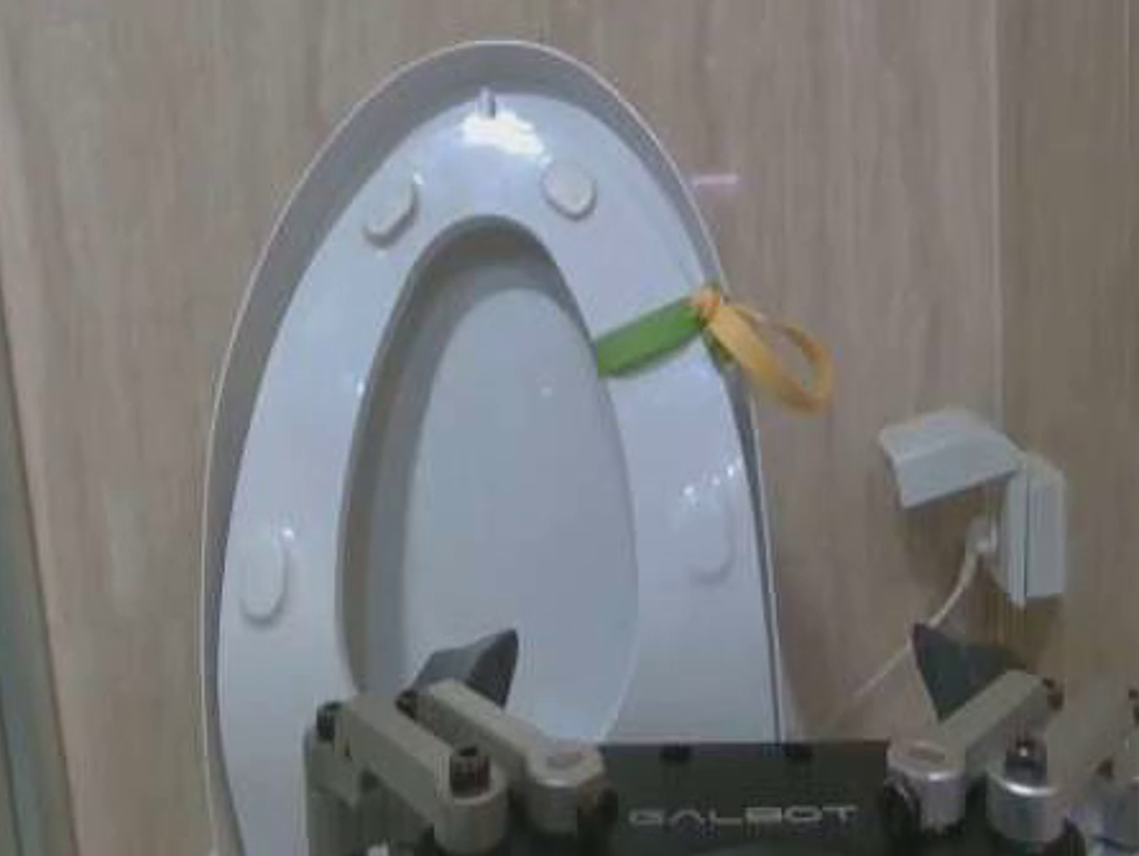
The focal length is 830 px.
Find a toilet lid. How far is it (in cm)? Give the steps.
Pixel: (432, 479)
Edge pixels: (207, 500), (754, 456)
Apparent span = √((754 − 207)² + (500 − 456)²) = 549 px
Real span ≈ 37.1 cm
Distance = focal length × real span ÷ apparent span = 830 × 37.1 ÷ 549 = 56.1 cm
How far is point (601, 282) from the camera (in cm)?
57.5
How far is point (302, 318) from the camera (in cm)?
58.6
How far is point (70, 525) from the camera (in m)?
0.914
